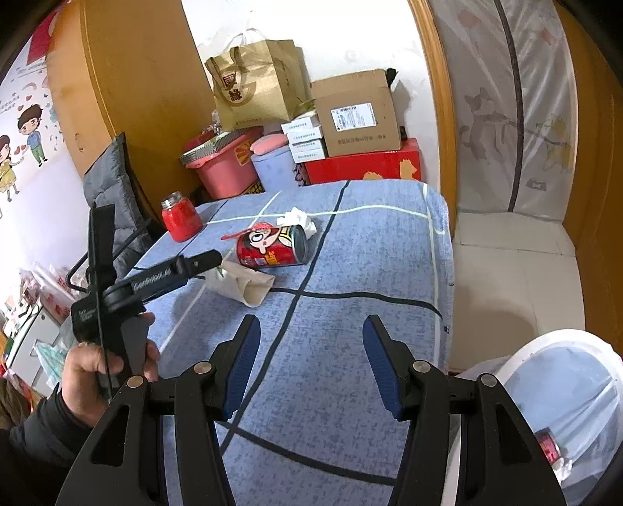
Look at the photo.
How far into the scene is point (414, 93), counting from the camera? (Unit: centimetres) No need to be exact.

63 cm

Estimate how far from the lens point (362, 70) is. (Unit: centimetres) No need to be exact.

64 cm

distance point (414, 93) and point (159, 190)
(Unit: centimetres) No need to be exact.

101 cm

